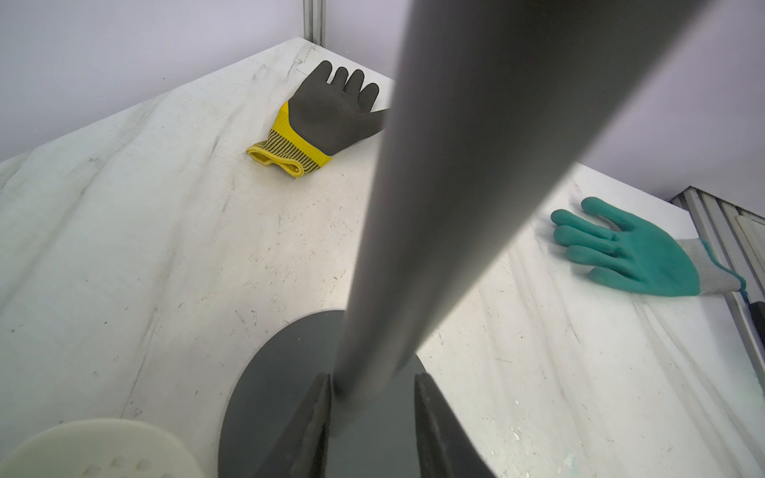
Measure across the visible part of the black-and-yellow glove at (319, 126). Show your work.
Real size ≈ 9.0 cm
Edges: (289, 99), (345, 148)
Size in pixels = sqrt((345 - 289)^2 + (148 - 99)^2) = 74 px
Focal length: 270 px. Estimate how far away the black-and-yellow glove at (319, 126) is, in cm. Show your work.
Depth = focal length * real size / size in pixels = 270 * 9.0 / 74 = 32.8 cm
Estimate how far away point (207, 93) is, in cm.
35.6
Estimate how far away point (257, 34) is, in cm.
44.5
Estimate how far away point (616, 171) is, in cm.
47.2
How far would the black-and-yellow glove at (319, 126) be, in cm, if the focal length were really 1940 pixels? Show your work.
Depth = focal length * real size / size in pixels = 1940 * 9.0 / 74 = 235.9 cm
